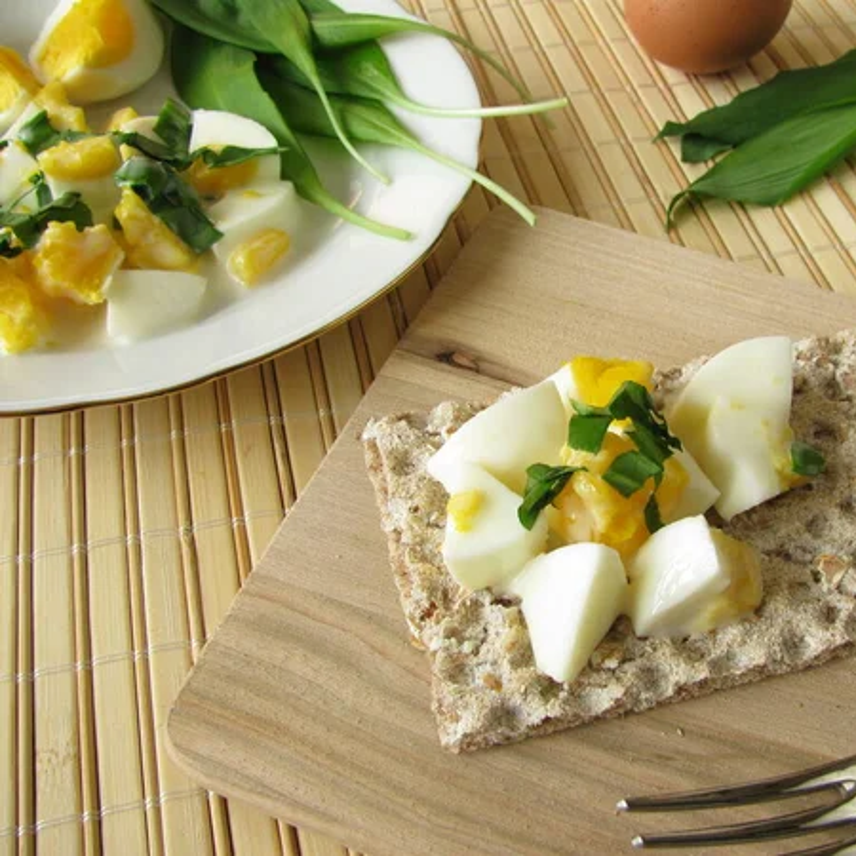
**camera to the crispbread cracker near (x=807, y=543) distance pls
Report lengths in meters.**
0.310 m

**distance from camera to the egg yolk piece near (x=609, y=503) in meters?**
0.292 m

**I'm wondering how far the white egg chunk near (x=740, y=421) is from the egg salad near (x=621, y=497). Report lengths in meters.**
0.033 m

**distance camera the white egg chunk near (x=740, y=421)
Report lengths in meters.**
0.312 m

**Camera-to-egg salad near (x=621, y=497) range in meters?**
0.293 m

**Along the viewing direction, how far away is the wild garlic leaf near (x=832, y=88) in meters?**
0.421 m

**For this image, determine the depth of the spot at (x=586, y=668). Report lengths in meters.**
0.293 m

